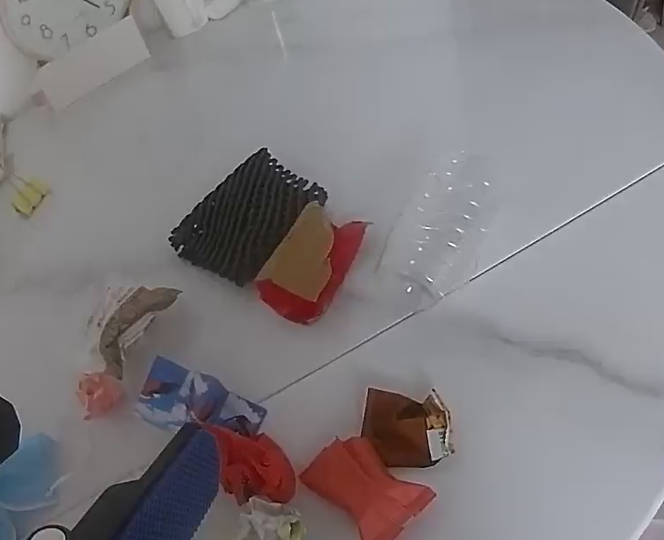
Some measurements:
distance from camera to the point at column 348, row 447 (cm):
33.1
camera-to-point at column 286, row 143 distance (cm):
56.4
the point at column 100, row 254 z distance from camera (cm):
54.1
